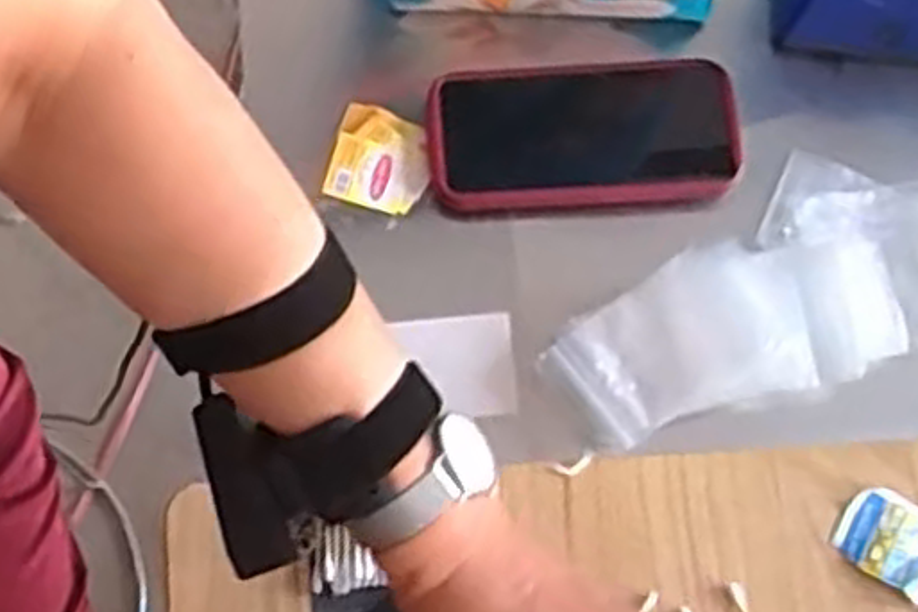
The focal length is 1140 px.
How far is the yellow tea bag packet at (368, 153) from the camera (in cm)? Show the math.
Edge pixels: (392, 111), (364, 210)
Physical size ≈ 5.8 cm
Apparent size = √((392 − 364)² + (210 − 111)²) = 103 px
Depth = focal length × physical size / apparent size = 1140 × 5.8 / 103 = 64.2 cm
